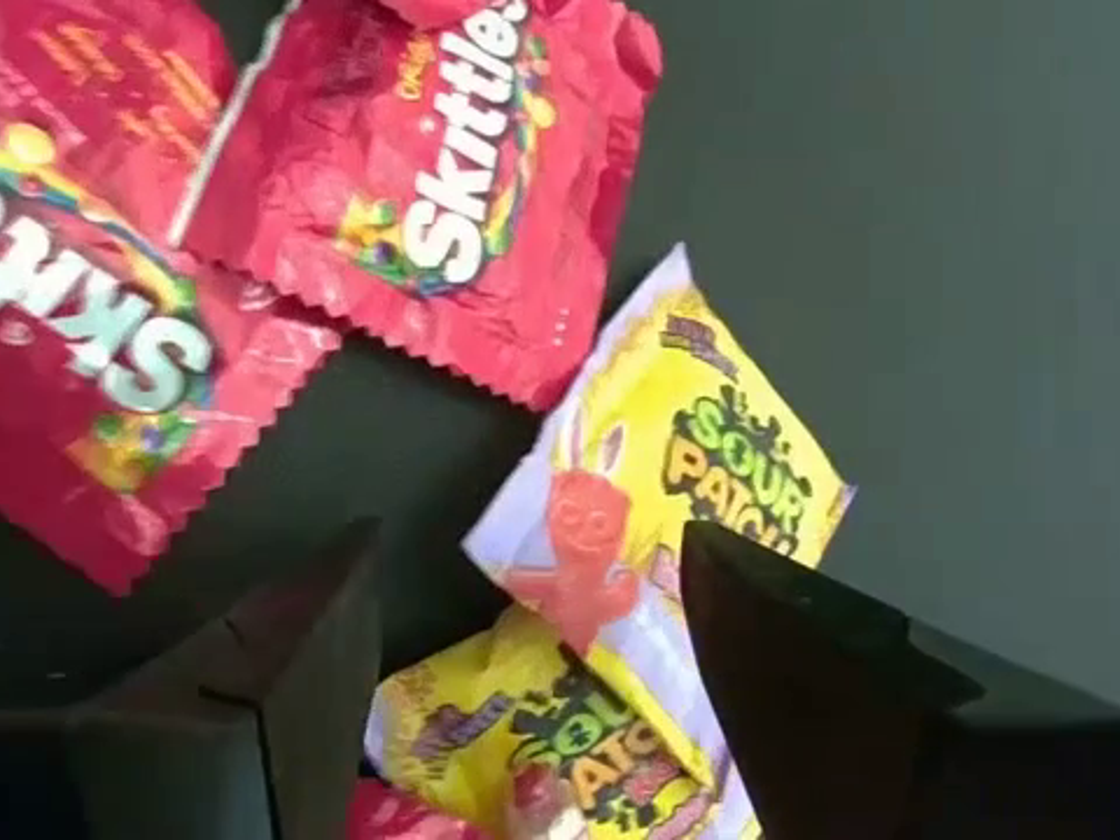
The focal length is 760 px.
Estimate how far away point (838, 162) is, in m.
0.18
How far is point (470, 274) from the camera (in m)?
0.12
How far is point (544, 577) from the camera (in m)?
0.12
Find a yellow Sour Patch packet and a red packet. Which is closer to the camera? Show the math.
Yellow Sour Patch packet: at (677, 444), depth: about 14.2 cm
Red packet: at (418, 166), depth: about 12.0 cm
Depths: 12.0 < 14.2
Closer to the camera: red packet
